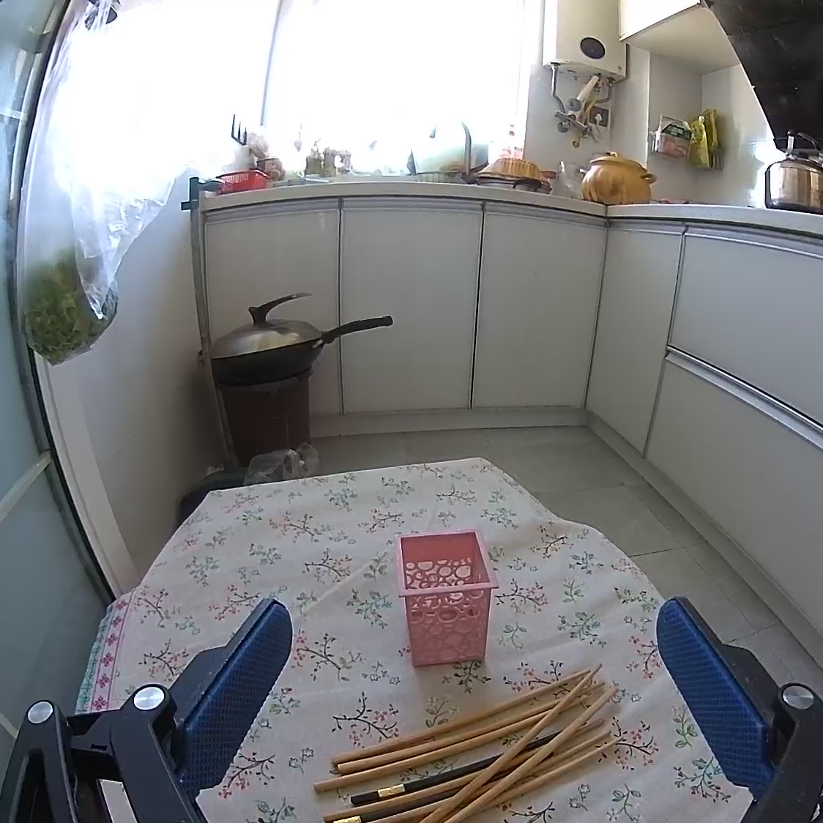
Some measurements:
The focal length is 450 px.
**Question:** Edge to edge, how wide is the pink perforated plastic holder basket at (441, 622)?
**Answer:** Roughly 6.8 cm.

